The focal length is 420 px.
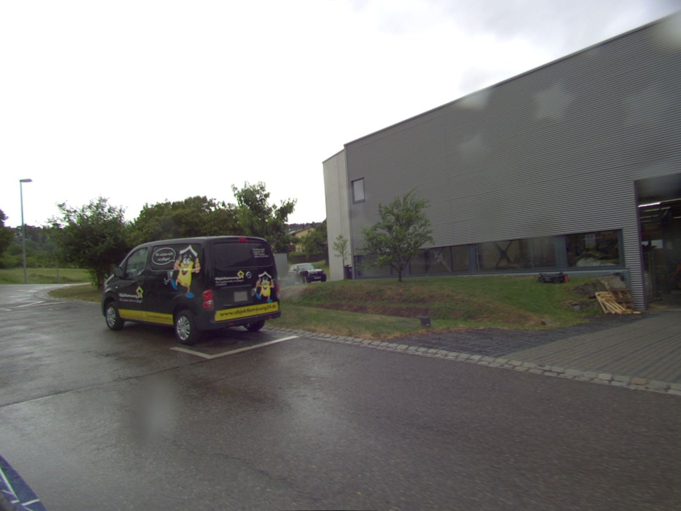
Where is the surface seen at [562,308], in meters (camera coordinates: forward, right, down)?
(12.96, 6.70, 1.55)

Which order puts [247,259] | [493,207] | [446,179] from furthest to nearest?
[446,179] > [493,207] > [247,259]

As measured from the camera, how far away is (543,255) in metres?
33.2

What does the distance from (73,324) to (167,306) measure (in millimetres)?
3793

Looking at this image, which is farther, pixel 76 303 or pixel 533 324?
pixel 76 303

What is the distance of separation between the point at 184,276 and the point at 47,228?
565 inches

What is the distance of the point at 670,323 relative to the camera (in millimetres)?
10218

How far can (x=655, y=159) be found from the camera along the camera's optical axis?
14591 mm

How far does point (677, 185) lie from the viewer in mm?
17612

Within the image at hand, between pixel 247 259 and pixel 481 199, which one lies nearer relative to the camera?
pixel 247 259

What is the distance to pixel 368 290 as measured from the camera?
17301 millimetres

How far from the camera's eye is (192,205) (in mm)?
13933

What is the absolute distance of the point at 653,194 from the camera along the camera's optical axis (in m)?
20.6

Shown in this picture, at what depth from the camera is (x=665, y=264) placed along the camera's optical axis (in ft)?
72.3

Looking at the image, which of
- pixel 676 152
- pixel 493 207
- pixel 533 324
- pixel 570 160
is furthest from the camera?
pixel 493 207

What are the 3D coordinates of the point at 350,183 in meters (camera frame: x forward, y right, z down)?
(25.86, 0.61, -4.28)

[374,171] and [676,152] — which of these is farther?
[374,171]

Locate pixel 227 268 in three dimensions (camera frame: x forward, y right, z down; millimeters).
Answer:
(7101, -1908, 214)

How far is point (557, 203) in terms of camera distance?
16981 mm

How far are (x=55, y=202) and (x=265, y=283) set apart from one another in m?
14.8

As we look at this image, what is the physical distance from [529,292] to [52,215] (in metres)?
18.3

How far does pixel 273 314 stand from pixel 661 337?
7.12m

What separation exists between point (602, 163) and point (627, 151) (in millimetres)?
866
